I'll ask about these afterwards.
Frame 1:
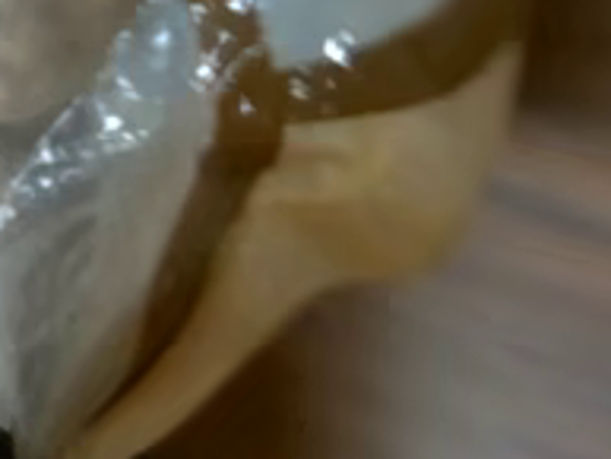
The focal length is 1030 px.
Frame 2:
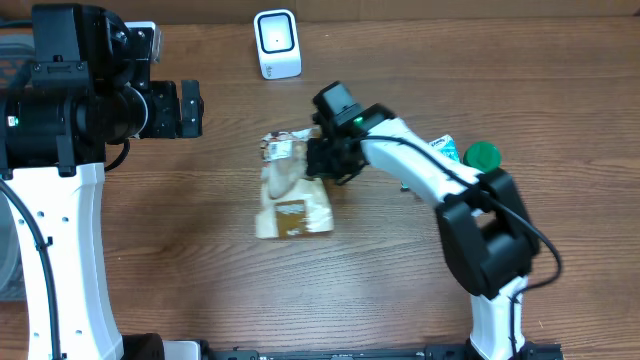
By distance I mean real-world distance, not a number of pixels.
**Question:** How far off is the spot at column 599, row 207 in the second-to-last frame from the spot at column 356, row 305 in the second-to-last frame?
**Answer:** I get 3.1 cm.

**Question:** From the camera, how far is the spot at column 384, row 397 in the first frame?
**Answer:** The spot at column 384, row 397 in the first frame sits about 13.8 cm away.

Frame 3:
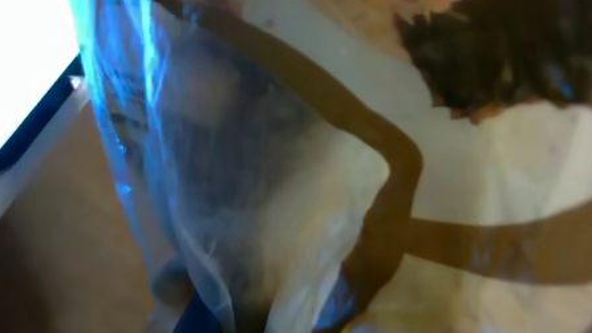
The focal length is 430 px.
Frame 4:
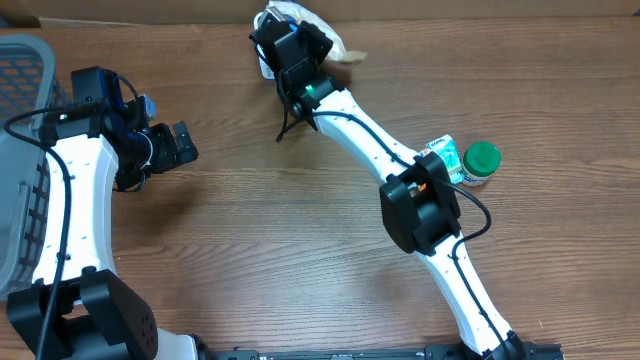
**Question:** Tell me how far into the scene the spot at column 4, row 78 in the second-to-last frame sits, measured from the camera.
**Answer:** Looks like 12.6 cm.

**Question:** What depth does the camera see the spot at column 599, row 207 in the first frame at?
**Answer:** Around 12.3 cm.

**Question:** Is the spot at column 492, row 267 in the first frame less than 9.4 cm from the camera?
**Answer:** No.

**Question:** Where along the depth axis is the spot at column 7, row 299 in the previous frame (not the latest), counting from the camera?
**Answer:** About 17.7 cm from the camera.

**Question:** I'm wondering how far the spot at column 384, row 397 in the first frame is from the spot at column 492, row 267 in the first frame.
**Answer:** Just about 2.3 cm.

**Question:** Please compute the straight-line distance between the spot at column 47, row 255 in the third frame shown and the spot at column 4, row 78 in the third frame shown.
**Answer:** That's roughly 10.0 cm.

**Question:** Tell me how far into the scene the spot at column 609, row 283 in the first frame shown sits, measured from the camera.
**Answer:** Roughly 12.6 cm.

